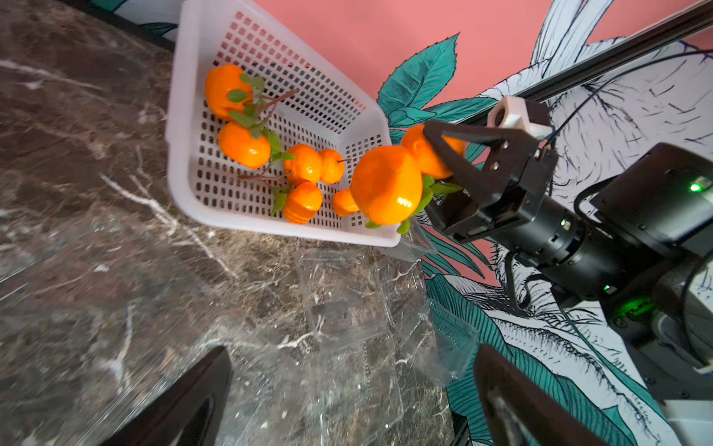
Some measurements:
Can you tell me how I should move the hand, sideways, vertically and forward or back, to get to the white basket located at (171, 127)? Answer in a sentence. Answer: Reaching the white basket located at (171, 127) means the fingers travel 0.147 m to the left, 0.056 m up and 0.152 m forward.
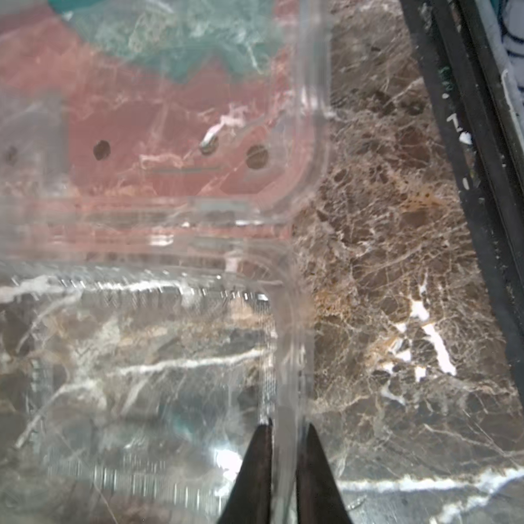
Can you tell me how I should move the hand, sideways, vertically and forward or back, to get to the black frame rail located at (501, 227)? Answer in a sentence. Answer: Reaching the black frame rail located at (501, 227) means the fingers travel 0.119 m to the right, 0.035 m up and 0.092 m forward.
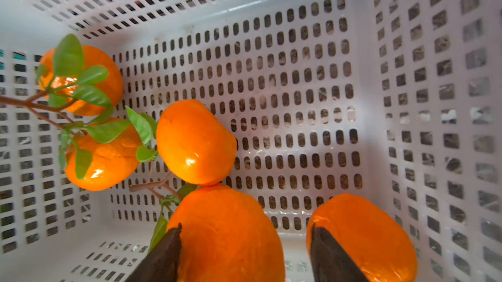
Can you tell me how I should move the hand, sideways, vertically and forward or back, to get to the white basket located at (272, 21)? Answer in a sentence. Answer: Reaching the white basket located at (272, 21) means the fingers travel 0.021 m to the right, 0.076 m up and 0.129 m forward.
